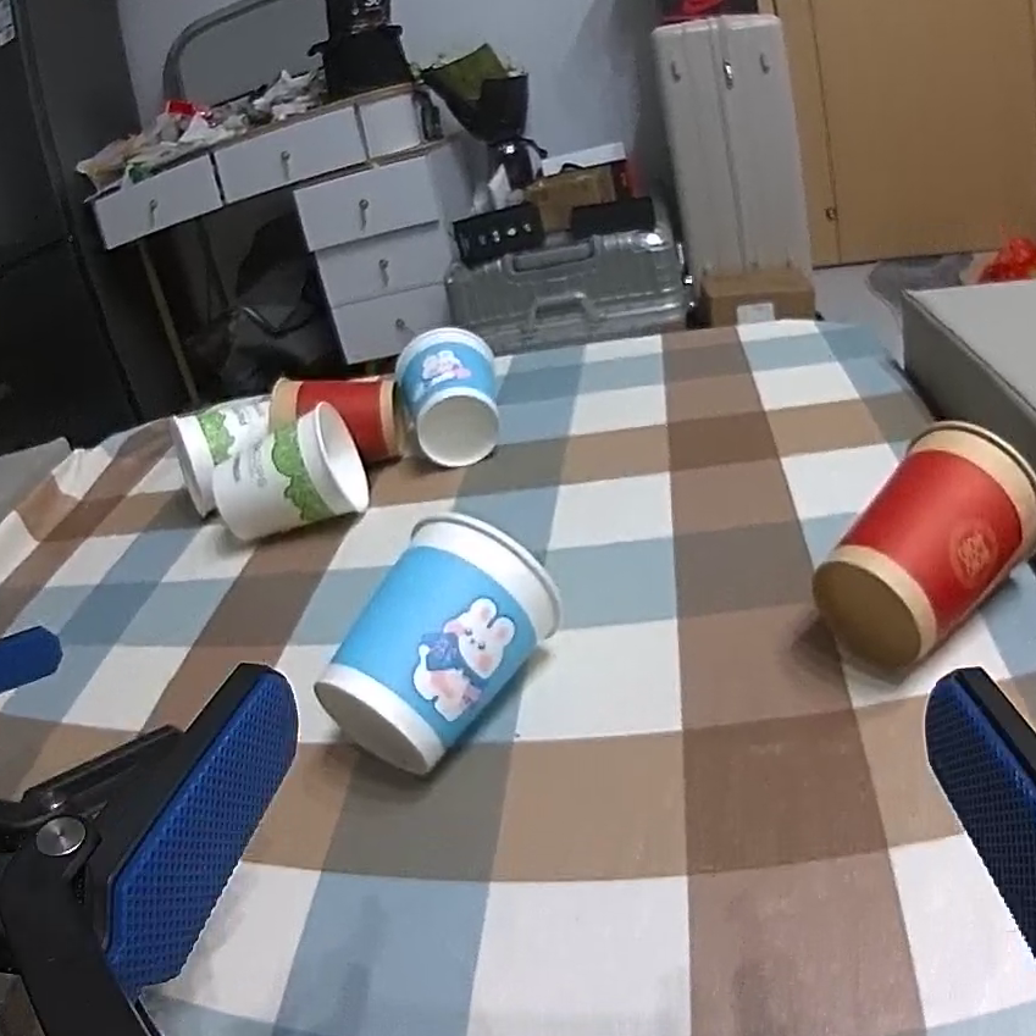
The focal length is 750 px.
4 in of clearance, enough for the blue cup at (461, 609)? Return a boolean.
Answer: true
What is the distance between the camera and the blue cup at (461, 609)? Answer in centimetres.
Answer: 26.4 cm from the camera.
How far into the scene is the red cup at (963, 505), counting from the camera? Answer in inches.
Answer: Estimated at 10.3 in.
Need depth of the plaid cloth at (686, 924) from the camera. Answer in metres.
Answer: I'd estimate 0.195 m.
